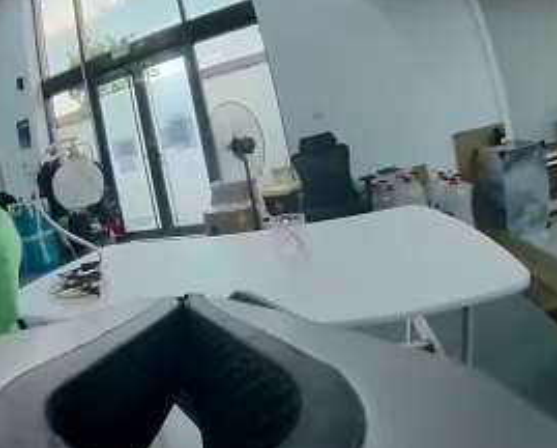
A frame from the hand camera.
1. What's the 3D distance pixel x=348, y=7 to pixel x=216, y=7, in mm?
1583 millimeters
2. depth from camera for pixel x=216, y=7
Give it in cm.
317.6 centimeters
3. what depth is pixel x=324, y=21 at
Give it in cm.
296.4 centimeters
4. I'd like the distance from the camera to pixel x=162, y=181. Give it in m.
3.818 meters
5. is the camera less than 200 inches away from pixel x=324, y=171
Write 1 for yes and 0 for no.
1
